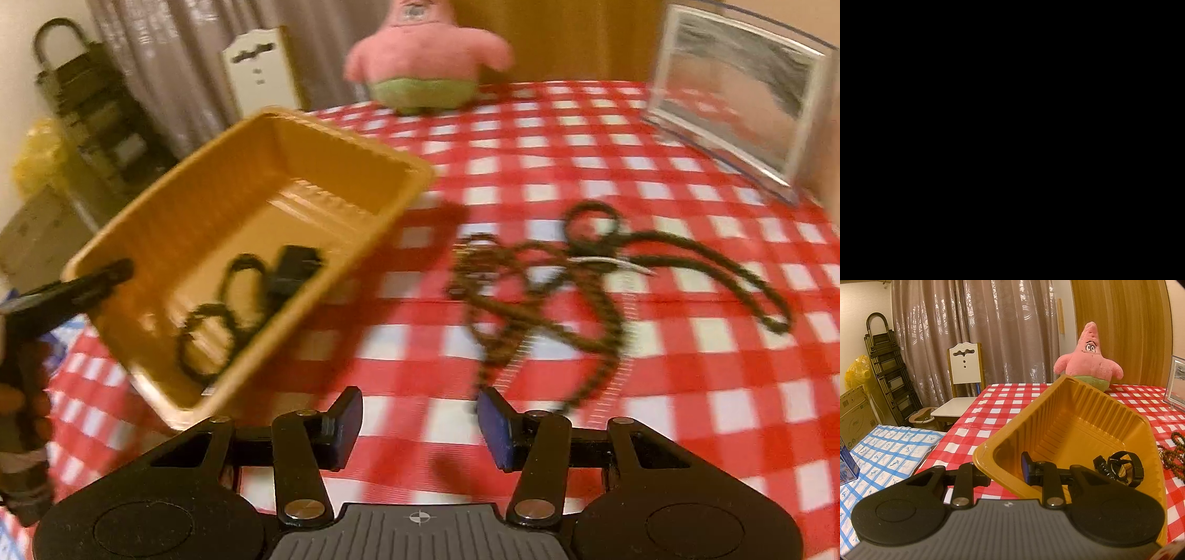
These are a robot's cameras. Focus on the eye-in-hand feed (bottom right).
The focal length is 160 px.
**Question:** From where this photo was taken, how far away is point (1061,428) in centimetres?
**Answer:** about 26.8 centimetres

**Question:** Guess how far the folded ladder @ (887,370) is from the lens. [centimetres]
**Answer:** about 144.1 centimetres

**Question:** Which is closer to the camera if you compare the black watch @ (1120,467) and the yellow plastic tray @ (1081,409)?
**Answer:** the black watch

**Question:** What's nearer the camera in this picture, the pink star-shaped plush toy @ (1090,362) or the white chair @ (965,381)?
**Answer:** the pink star-shaped plush toy

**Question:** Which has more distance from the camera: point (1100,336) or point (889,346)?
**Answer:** point (889,346)

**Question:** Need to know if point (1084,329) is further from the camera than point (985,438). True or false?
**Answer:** true

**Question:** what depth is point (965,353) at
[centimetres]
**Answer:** about 138.2 centimetres

